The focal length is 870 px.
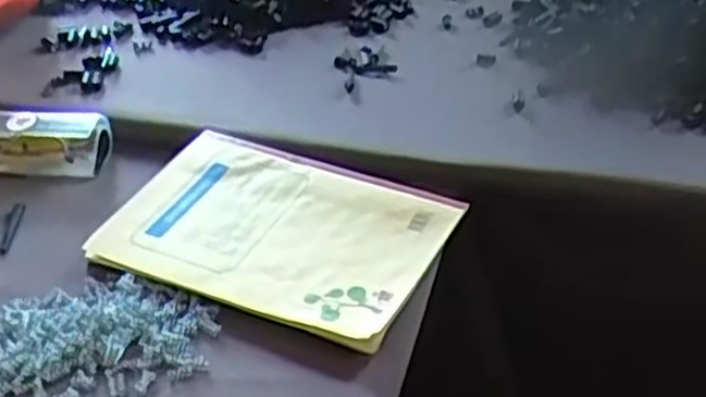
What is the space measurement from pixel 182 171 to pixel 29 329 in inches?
6.24

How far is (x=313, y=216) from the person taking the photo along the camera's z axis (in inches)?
22.71

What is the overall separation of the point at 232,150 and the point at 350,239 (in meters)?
0.135

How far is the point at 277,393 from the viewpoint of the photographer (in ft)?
1.544

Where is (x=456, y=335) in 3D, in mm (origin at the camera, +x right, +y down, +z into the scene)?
(81, 107, 680)

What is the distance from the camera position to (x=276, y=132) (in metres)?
0.753

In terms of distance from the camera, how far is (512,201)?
0.590 m

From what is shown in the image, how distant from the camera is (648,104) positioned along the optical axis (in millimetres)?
660

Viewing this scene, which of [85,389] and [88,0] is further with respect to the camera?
[88,0]

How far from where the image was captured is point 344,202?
0.589 meters

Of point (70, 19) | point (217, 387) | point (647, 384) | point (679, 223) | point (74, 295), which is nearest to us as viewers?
point (217, 387)

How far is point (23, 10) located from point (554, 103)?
519 millimetres

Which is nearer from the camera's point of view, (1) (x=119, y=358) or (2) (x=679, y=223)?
(1) (x=119, y=358)

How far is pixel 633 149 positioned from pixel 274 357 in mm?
332

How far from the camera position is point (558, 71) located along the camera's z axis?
0.708 m

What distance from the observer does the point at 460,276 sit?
625 millimetres

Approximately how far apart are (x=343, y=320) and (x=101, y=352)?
5.40 inches

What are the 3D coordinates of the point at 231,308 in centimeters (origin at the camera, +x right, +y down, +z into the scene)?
(-7.2, 6.5, 51.7)

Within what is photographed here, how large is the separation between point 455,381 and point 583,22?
32.3 cm

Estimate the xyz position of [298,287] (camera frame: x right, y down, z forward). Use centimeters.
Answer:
(-3.3, 5.3, 52.2)

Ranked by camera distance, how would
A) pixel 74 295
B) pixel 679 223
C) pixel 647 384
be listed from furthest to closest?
pixel 647 384, pixel 679 223, pixel 74 295

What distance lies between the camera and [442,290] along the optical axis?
0.640 m

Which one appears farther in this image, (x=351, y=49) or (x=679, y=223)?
(x=351, y=49)
